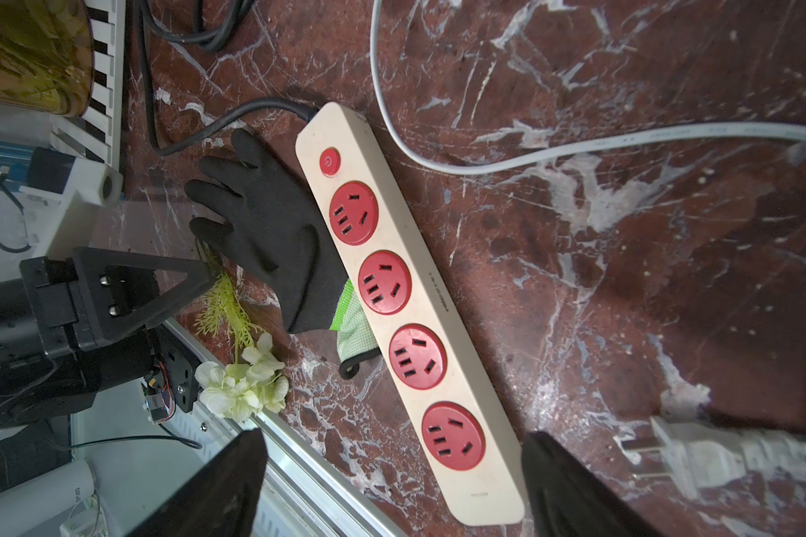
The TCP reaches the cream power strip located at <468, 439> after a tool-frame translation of 1.6 in right, 2.4 in down and 1.8 in forward.
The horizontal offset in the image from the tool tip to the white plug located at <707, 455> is 5.3 in right.
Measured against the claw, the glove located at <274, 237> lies left.
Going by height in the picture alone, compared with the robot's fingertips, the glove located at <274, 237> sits higher.
